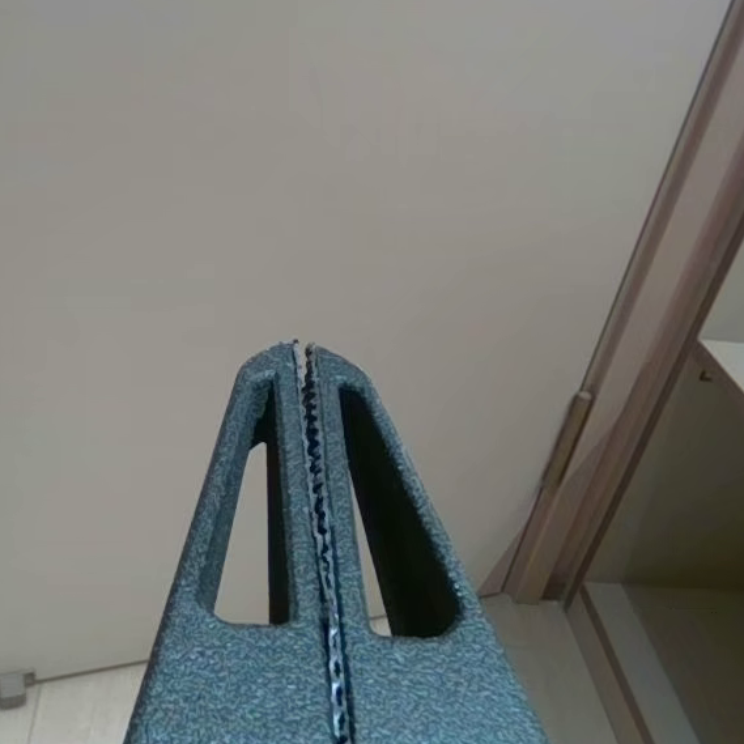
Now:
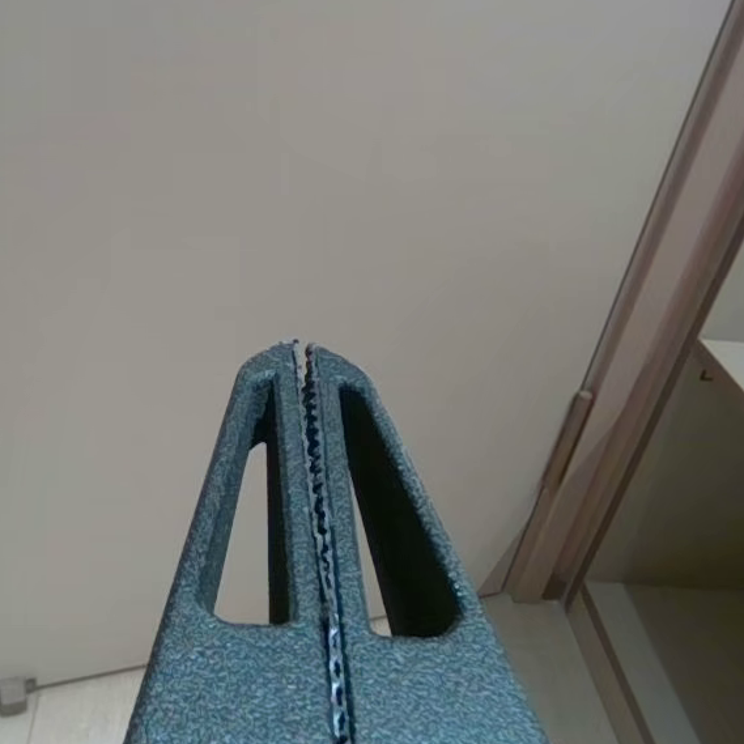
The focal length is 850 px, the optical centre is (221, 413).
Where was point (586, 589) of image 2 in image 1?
[585, 589]
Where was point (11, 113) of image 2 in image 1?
[12, 111]
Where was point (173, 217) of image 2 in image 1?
[173, 216]
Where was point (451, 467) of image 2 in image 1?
[451, 466]
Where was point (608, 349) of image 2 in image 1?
[608, 349]
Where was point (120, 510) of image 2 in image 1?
[121, 508]
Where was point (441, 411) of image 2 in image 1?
[441, 410]
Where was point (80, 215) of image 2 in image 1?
[81, 213]
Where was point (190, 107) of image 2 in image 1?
[191, 107]
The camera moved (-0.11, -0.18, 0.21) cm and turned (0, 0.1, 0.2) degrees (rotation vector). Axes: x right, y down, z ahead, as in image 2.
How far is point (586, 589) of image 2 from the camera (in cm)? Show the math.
Match in image 1: (585, 589)
Lens distortion: small
With the camera's turn undone = (585, 589) rotated by (0, -0.1, -0.2) degrees = (584, 588)
Shift in x = 584 - 586 = -2 px, too small to triangulate
Depth by eye ≈ 101.7 cm
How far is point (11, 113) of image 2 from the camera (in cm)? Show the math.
Match in image 1: (12, 111)
Lens distortion: small
With the camera's turn undone = (12, 111) rotated by (0, -0.1, -0.2) degrees = (9, 112)
Shift in x = 9 - 11 = -2 px, too small to triangulate
Depth by eye ≈ 55.6 cm
